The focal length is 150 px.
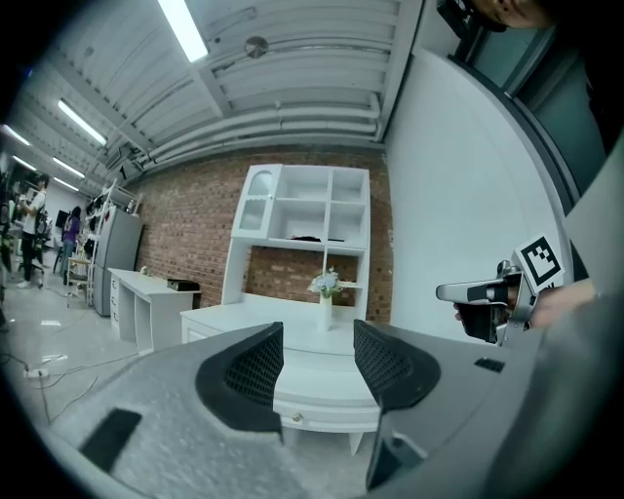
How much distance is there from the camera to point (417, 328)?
719 millimetres

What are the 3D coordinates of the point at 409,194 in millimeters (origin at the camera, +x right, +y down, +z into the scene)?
(708, -416, 967)

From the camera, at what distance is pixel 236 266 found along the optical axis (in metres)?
1.06

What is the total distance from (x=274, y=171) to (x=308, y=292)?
1.02 metres

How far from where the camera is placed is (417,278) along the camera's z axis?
814 mm

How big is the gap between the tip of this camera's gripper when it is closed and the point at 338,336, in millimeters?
683

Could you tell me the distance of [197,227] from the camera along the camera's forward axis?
136.6 cm

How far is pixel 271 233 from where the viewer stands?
3.387ft

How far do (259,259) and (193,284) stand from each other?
734mm

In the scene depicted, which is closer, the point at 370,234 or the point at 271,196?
the point at 271,196

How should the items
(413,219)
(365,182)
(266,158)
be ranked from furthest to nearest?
1. (266,158)
2. (365,182)
3. (413,219)

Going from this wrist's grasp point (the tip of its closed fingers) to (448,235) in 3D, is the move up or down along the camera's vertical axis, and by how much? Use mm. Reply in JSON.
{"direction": "up", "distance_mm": 122}

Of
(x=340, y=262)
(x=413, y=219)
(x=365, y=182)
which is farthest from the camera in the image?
(x=340, y=262)

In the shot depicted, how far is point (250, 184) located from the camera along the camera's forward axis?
1061 millimetres

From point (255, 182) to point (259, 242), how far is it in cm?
47.9

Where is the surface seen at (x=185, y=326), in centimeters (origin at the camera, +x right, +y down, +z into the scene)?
(-66.4, 40.0, 55.8)

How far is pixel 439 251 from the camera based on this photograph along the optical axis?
0.64 meters

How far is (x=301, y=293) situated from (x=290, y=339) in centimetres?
58.8

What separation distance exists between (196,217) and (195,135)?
1.01 m

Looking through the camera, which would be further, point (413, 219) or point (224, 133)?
point (224, 133)

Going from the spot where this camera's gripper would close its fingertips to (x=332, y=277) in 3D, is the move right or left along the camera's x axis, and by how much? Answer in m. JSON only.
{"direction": "right", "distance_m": 0.082}

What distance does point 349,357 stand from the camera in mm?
527

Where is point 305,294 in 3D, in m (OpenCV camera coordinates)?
(-0.078, 0.375, 1.175)

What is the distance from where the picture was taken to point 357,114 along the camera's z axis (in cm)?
107.4

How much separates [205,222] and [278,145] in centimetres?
122.2

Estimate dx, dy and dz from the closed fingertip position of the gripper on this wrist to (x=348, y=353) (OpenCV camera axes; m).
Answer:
(0.130, 0.379, 0.419)

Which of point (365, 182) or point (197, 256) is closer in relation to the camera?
point (365, 182)
